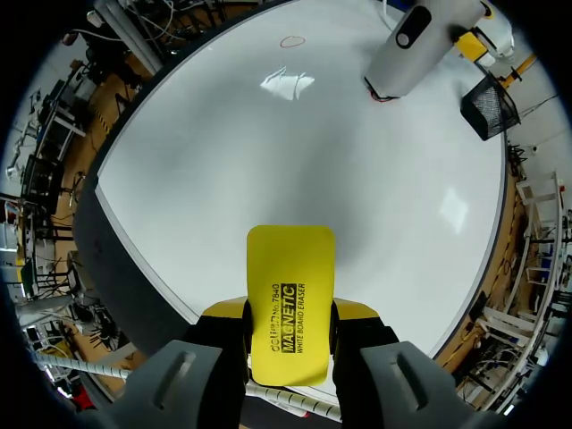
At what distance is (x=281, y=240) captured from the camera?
3.65 inches

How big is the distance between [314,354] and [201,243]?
144mm

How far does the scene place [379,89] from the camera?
0.167 m

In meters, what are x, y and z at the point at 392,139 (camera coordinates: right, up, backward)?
(0.114, 0.088, -0.175)

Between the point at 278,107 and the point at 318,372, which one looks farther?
the point at 278,107

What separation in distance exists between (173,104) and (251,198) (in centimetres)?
19.2

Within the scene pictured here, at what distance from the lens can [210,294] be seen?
16.7 cm

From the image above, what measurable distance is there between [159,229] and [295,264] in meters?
0.173

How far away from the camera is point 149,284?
170mm

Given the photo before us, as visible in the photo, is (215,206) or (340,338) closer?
(340,338)

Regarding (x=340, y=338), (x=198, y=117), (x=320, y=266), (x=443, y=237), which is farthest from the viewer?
(x=198, y=117)

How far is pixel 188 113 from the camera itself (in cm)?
18.7

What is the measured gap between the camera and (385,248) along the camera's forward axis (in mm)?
165

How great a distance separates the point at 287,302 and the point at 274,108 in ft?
0.621

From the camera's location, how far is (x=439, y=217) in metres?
0.165

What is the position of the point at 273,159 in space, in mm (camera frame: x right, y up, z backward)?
(-17, 58, -176)

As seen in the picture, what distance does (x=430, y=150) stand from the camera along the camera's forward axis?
17.2 cm

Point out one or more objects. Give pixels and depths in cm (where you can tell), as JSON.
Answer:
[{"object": "probe", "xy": [414, 45]}, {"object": "yellow eraser", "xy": [291, 269], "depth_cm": 8.9}, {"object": "whiteboard", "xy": [267, 152], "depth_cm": 17.7}]
